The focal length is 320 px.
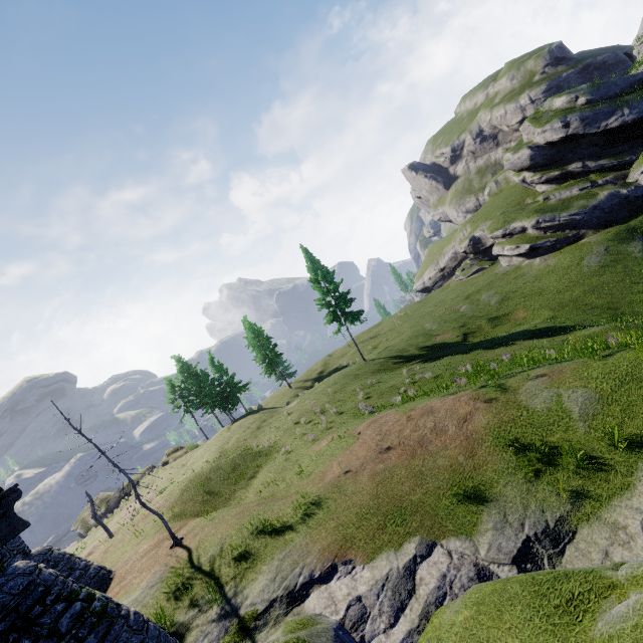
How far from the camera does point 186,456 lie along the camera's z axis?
46.9 metres

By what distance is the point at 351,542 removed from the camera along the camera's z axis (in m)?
10.2

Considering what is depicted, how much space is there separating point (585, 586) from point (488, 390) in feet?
27.1

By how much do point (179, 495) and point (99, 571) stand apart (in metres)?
5.96

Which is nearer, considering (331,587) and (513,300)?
(331,587)

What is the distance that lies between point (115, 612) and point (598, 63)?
3197 inches

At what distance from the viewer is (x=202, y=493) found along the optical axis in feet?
68.7

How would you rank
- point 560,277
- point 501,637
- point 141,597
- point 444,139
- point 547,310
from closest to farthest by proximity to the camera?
point 501,637 → point 141,597 → point 547,310 → point 560,277 → point 444,139

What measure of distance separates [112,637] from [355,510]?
24.0 feet

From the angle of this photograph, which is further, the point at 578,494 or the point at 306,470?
the point at 306,470

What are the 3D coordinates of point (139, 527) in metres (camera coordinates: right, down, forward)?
(-11.25, 12.73, 19.83)

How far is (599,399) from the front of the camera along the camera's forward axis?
9.88 metres

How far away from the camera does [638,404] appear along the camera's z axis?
29.8 feet

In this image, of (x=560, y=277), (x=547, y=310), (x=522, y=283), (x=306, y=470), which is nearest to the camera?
(x=306, y=470)

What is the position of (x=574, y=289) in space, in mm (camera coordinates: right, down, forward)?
(23922, -2996, 30438)

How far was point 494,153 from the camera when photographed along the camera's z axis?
6400 cm

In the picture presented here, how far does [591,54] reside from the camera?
181 feet

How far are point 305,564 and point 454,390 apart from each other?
1015 cm

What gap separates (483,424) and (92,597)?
505 inches

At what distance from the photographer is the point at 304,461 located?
1862 centimetres

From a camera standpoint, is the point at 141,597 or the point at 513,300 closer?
the point at 141,597

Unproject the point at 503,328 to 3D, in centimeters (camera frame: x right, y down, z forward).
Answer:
(1775, 64, 3130)

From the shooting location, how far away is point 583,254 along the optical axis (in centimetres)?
3316
